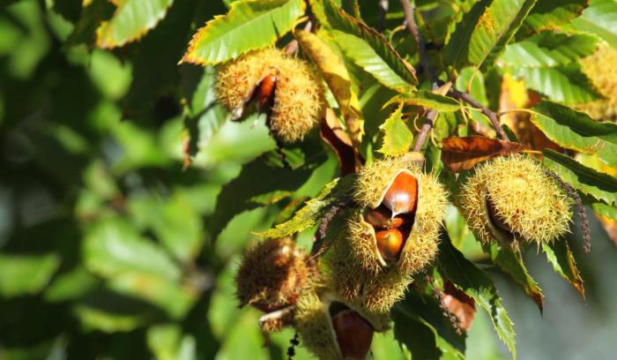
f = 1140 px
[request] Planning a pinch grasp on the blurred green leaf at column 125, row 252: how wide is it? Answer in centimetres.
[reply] 4.5 centimetres.
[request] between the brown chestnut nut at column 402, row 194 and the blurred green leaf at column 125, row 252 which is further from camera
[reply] The blurred green leaf.
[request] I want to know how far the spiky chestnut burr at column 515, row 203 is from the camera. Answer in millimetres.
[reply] 570 millimetres.
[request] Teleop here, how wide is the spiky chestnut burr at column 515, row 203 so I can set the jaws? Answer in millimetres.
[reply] 57 millimetres.
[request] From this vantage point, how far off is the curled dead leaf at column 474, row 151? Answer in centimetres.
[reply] 59.2 centimetres.
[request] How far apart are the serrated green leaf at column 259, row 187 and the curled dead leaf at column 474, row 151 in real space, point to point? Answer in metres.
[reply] 0.167 metres.
